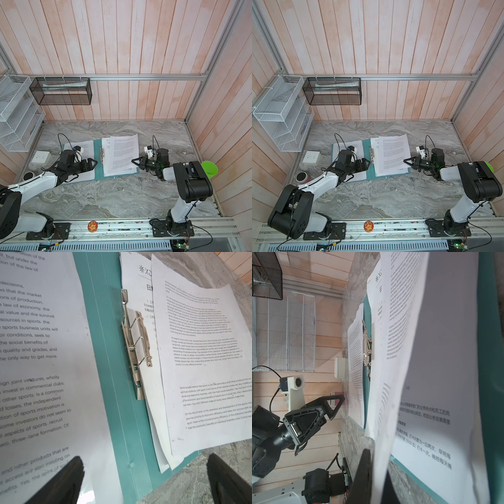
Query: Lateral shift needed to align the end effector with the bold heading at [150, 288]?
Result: My estimate is 0.4 inches to the right.
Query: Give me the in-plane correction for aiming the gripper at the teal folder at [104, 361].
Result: 1.8 inches to the left and 1.2 inches up in the tool frame.
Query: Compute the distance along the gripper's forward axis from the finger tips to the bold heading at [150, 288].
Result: About 8.3 inches.
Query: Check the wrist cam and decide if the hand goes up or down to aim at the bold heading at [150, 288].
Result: Shift up, then it points at the bold heading at [150, 288].
